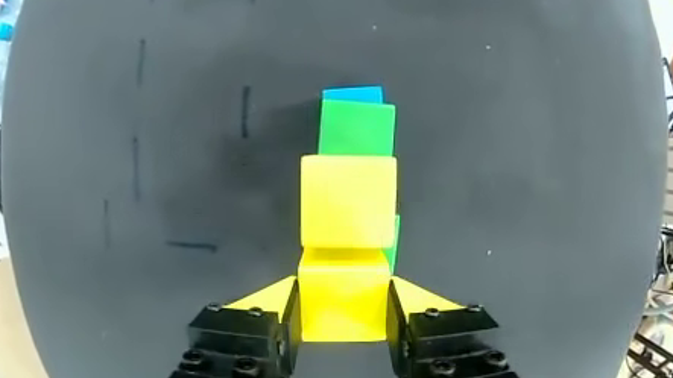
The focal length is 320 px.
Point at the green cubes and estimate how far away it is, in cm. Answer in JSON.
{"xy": [359, 128], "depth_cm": 13.1}
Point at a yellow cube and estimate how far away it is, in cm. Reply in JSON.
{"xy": [344, 284], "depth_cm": 10.6}
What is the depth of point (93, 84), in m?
0.19
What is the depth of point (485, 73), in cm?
18.9
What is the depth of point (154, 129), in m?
0.19
